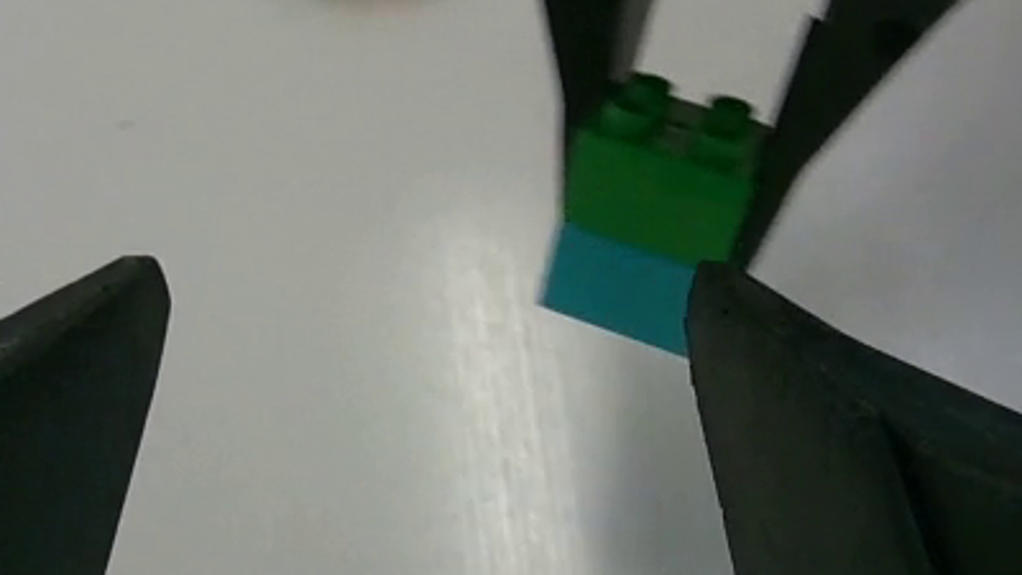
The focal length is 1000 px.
A grasp on the small green lego at (660, 172) requires a jaw opening of about 33 mm.
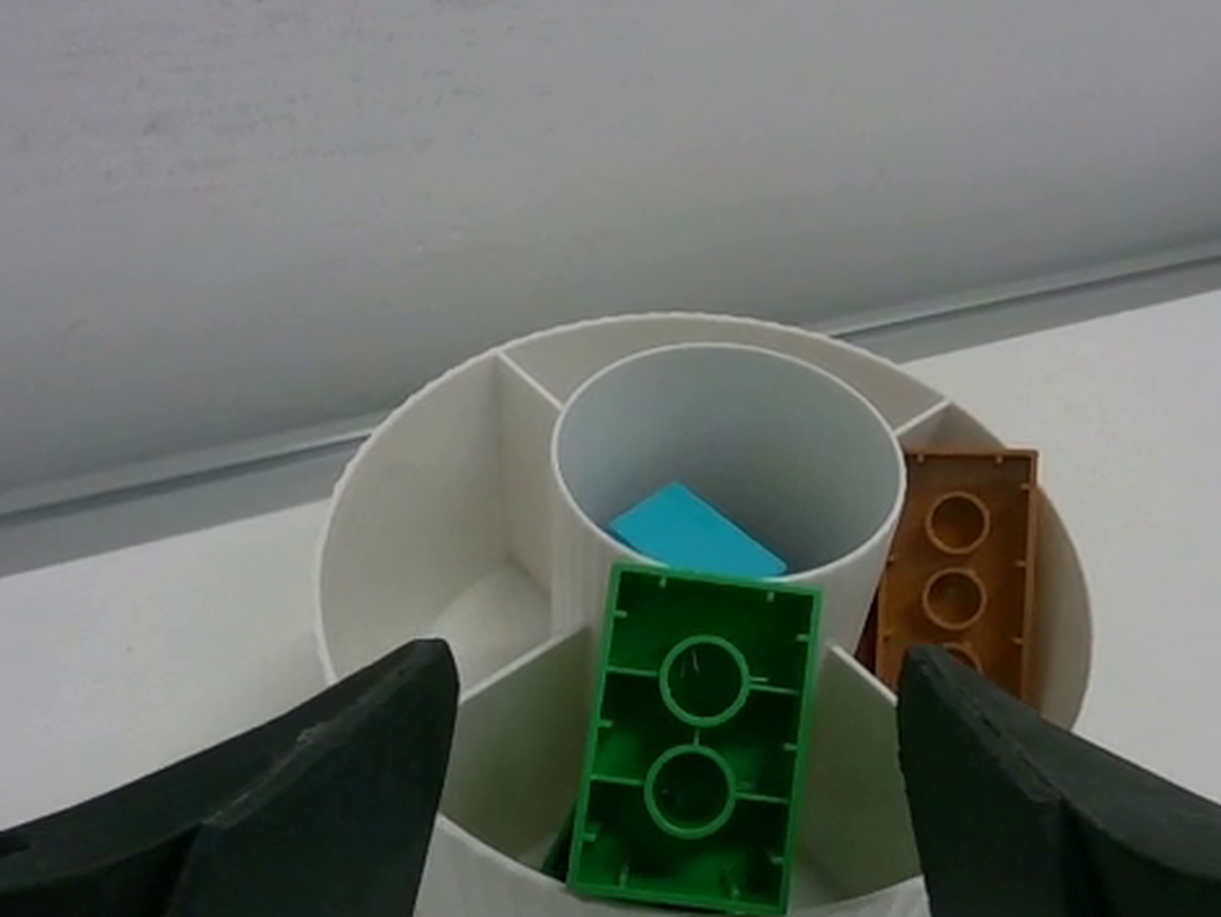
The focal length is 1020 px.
A grasp on the green brick at (689, 798) requires a jaw opening of about 31 mm.
